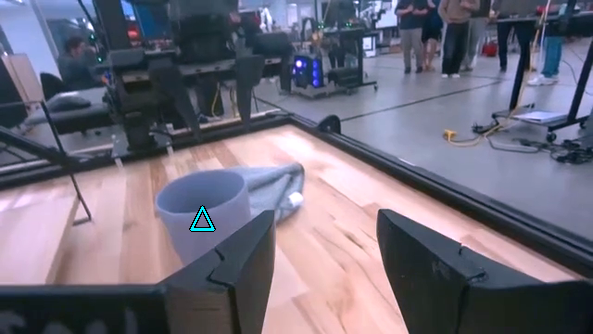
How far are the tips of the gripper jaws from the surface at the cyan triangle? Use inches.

roughly 7.1 inches

